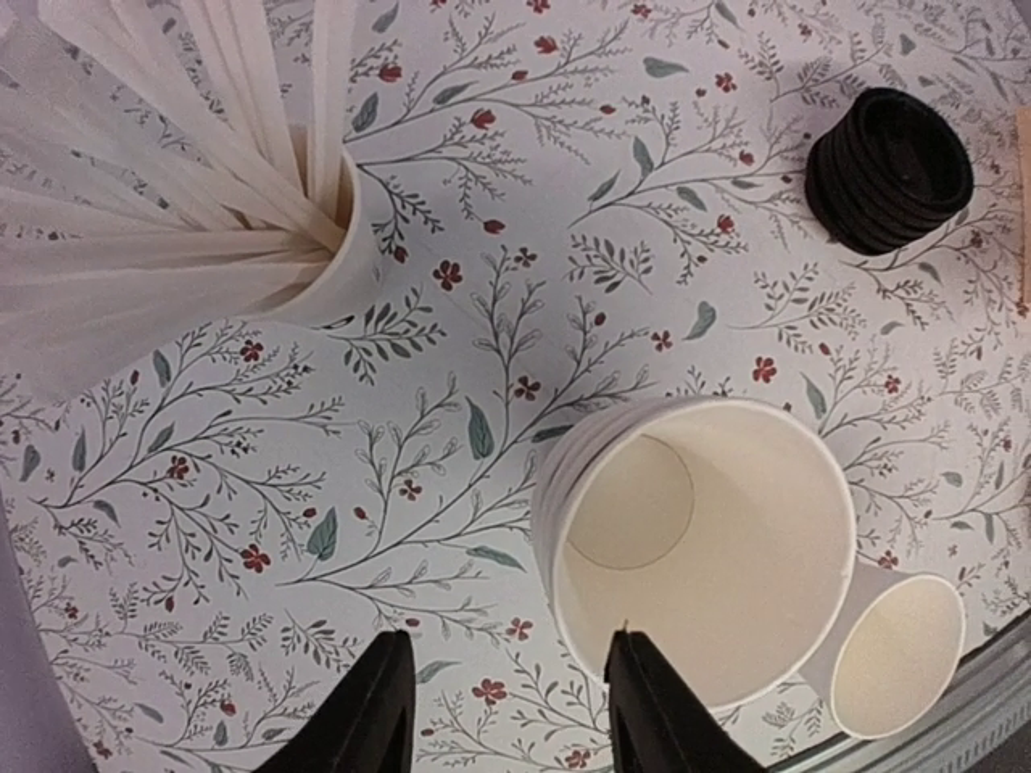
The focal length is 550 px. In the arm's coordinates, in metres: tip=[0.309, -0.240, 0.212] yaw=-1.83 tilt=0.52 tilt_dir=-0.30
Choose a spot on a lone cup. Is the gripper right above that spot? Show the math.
Lone cup: at (902, 653)
Spot straight below the gripper: (504, 500)
Gap right in the picture ≈ 0.216 m
Gap up in the picture ≈ -0.088 m
Picture right, in the arm's axes = (cos(yaw), sin(yaw)) = (cos(-1.83), sin(-1.83)) = (-0.256, -0.967)
Picture up, in the arm's axes = (-sin(yaw), cos(yaw)) = (0.967, -0.256)
Move = gap right * picture right + gap up * picture up = 0.216 * (-0.256, -0.967) + (-0.088) * (0.967, -0.256) = (-0.140, -0.186) m
New position = tip + move = (0.309, -0.240) + (-0.140, -0.186) = (0.169, -0.426) m
Distance to move = sqrt((-0.140)^2 + (-0.186)^2) = 0.233 m
Lined up (within 0.02 m)? 0.233 >= 0.02, so no
